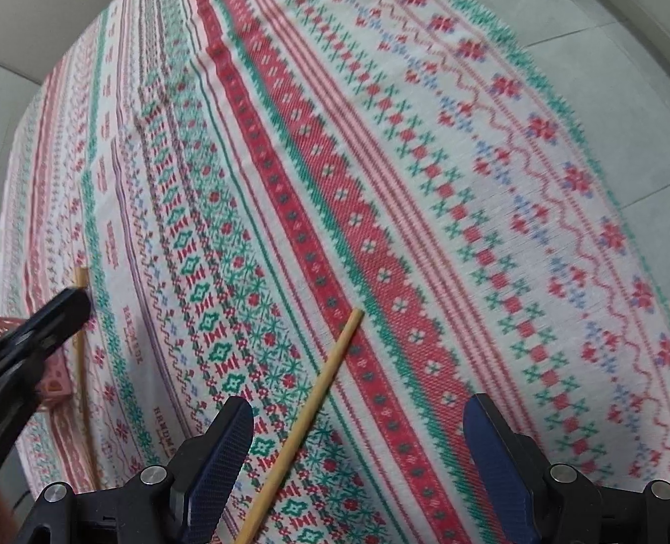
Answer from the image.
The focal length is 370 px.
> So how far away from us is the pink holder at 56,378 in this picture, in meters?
0.238 meters
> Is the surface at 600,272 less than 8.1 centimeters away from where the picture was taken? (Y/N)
N
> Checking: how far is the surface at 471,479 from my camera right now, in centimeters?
13.2 centimeters
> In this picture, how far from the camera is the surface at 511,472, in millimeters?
59 millimeters
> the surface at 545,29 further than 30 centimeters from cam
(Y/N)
N
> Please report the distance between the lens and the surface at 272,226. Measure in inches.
7.3 inches
